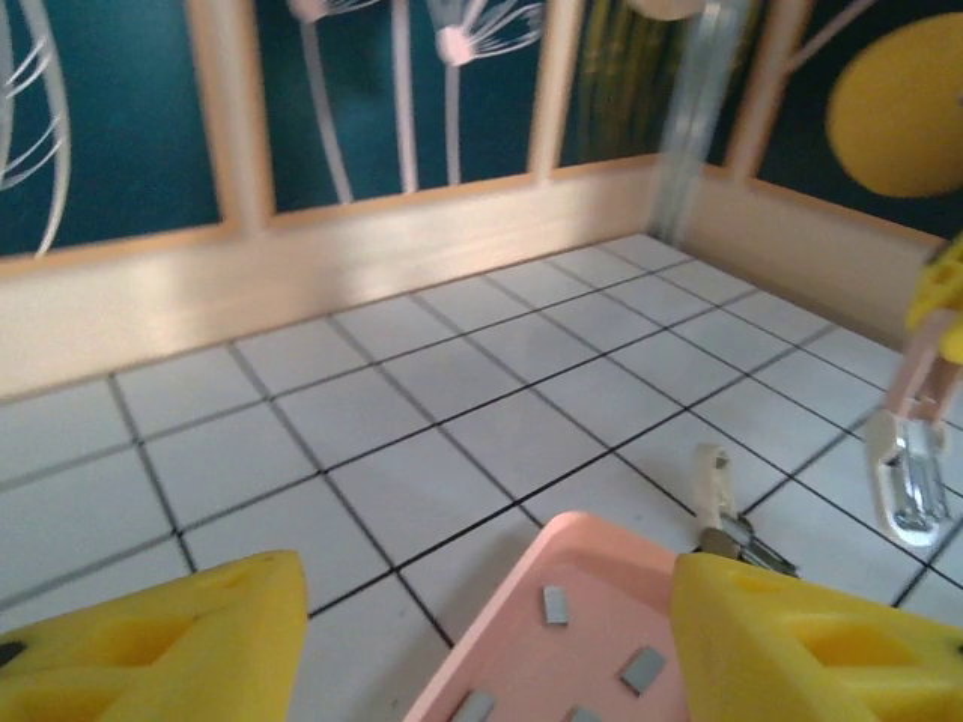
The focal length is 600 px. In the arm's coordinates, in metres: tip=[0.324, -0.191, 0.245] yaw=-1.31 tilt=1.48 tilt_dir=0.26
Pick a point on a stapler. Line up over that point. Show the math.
Stapler: pixel (905, 470)
Spot straight below the gripper: below the picture
Gap right in the picture ≈ 0.211 m
Gap up in the picture ≈ 0.156 m
Picture right, in the arm's axes = (cos(yaw), sin(yaw)) = (cos(-1.31), sin(-1.31)) = (0.258, -0.966)
Picture up, in the arm's axes = (-sin(yaw), cos(yaw)) = (0.966, 0.258)
Move = gap right · picture right + gap up · picture up = 0.211 · (0.258, -0.966) + 0.156 · (0.966, 0.258) = (0.205, -0.164) m
Target = tip + move = (0.324, -0.191) + (0.205, -0.164) = (0.529, -0.355) m
Distance to move = √(0.205² + (-0.164)²) = 0.263 m
Lined up to begin with (within 0.02 m)? 0.263 ≥ 0.02, so no
